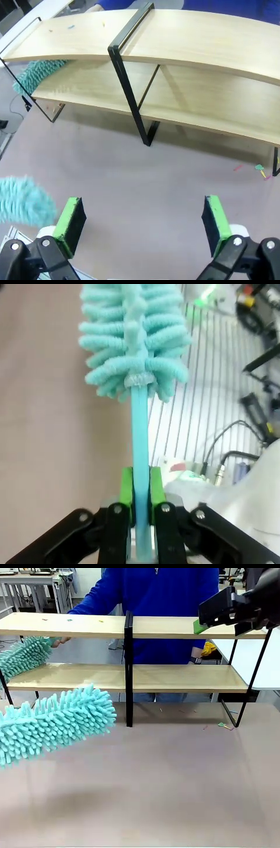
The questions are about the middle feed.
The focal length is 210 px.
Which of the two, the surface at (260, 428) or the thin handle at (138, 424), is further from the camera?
The surface at (260, 428).
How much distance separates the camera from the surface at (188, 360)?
Around 63.6 cm.
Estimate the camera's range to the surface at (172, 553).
Around 7.9 cm.
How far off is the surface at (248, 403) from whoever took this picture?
Around 64.4 cm.
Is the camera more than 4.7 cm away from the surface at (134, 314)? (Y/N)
Y.
